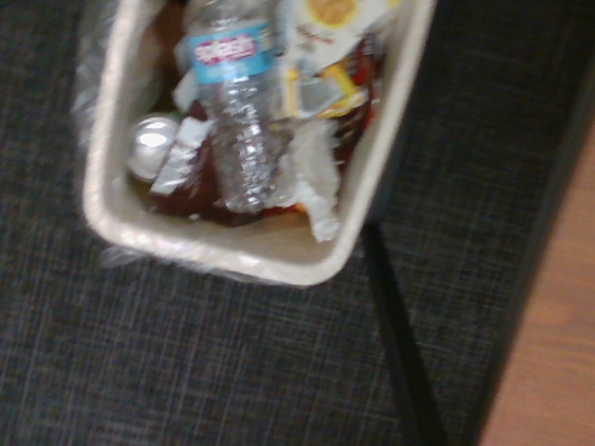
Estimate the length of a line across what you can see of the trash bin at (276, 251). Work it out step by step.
Physical span ≈ 23.4 cm
Edges: (110, 17), (408, 92)
Span in pixels = √((408 - 110)² + (92 - 17)²) = 307 px
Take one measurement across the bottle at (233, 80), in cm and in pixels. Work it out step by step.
Physical span ≈ 6.2 cm
Edges: (198, 85), (274, 75)
Span in pixels = √((274 - 198)² + (85 - 75)²) = 77 px
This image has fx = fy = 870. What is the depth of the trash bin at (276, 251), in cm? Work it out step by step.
Distance from the camera = focal length × physical span / span in pixels = 870 × 23.4 / 307 = 66.3 cm
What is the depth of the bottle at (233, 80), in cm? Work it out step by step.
Distance from the camera = focal length × physical span / span in pixels = 870 × 6.2 / 77 = 70.1 cm
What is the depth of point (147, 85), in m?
0.711
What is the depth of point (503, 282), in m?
1.088
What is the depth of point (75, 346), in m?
1.076
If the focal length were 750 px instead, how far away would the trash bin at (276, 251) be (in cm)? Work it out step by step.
Distance from the camera = focal length × physical span / span in pixels = 750 × 23.4 / 307 = 57.2 cm
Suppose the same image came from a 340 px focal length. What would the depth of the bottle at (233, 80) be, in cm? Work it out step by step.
Distance from the camera = focal length × physical span / span in pixels = 340 × 6.2 / 77 = 27.4 cm
